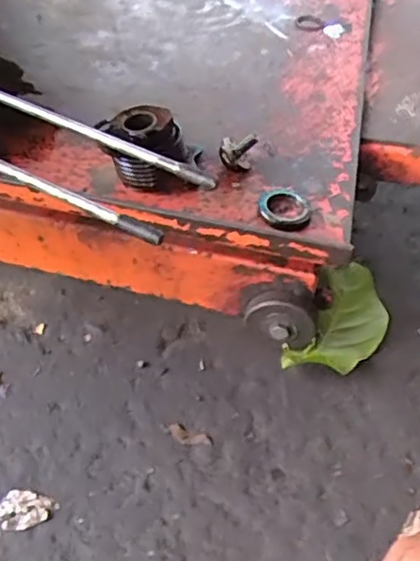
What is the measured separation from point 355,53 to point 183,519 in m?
0.335

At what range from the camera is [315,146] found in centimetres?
36.4

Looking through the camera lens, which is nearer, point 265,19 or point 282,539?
point 282,539

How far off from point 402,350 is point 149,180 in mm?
265

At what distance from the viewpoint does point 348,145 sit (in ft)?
1.196

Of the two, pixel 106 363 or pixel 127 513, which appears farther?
pixel 106 363

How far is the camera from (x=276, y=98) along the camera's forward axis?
1.300 feet

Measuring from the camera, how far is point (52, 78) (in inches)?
15.06

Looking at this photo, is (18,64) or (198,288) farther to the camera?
(198,288)

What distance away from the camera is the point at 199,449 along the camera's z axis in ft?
1.350

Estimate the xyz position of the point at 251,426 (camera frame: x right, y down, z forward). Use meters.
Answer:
(0.028, 0.101, 0.428)

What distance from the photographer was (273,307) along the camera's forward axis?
429 mm

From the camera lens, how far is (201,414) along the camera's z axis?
0.431 m

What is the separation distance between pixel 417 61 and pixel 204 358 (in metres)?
0.264

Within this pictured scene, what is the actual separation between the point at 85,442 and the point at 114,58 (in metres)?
0.259

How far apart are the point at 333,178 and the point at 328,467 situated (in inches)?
7.58

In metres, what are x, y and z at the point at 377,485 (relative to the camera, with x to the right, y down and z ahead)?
(0.108, 0.132, 0.406)

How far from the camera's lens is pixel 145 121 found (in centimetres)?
31.3

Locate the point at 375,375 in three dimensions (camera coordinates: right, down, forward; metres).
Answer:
(0.122, 0.070, 0.463)

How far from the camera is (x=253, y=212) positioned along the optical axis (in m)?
0.320

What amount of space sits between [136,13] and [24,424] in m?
0.310
